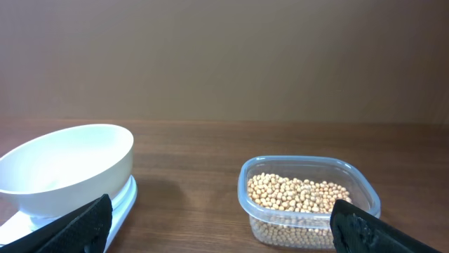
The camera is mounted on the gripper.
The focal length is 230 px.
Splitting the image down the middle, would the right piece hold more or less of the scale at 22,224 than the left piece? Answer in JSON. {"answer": "less"}
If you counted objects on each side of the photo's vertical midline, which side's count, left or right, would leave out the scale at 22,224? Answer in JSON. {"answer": "right"}
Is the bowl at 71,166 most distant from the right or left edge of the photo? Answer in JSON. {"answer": "right"}
